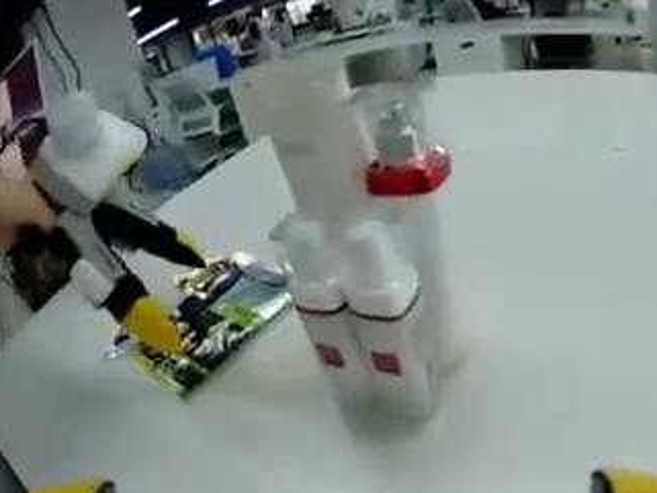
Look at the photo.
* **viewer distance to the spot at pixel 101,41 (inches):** 159.1
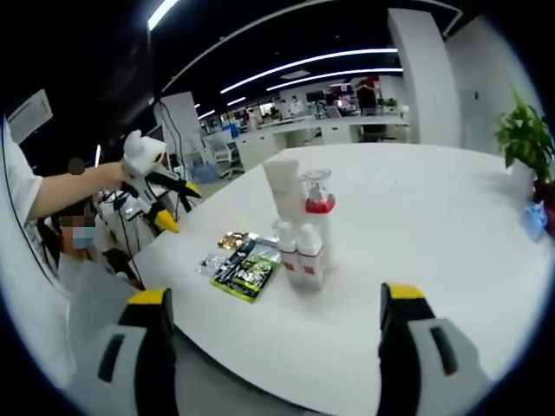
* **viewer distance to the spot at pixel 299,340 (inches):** 7.5
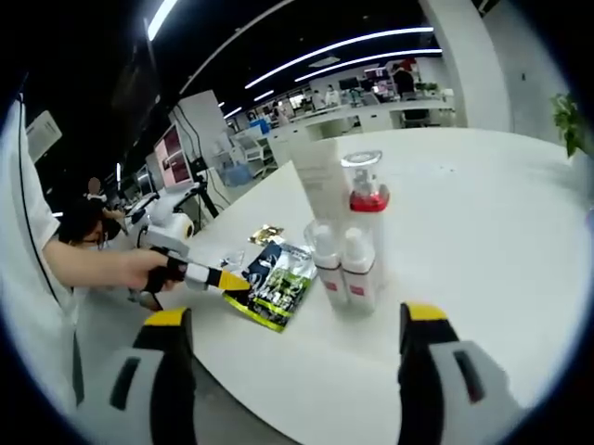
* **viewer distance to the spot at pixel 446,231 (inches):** 9.7
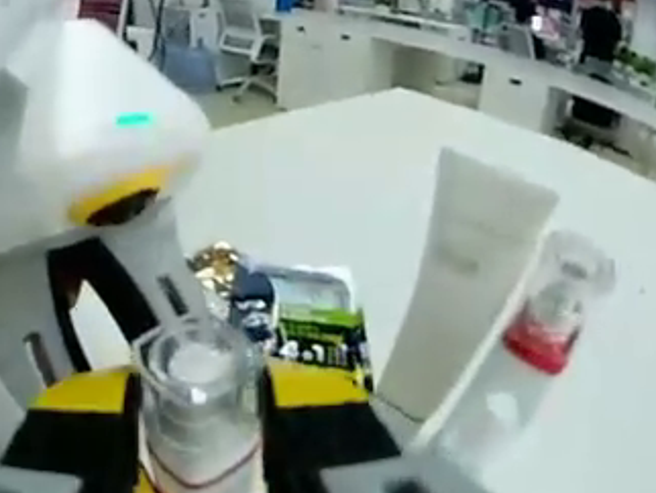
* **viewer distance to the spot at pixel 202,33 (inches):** 130.9
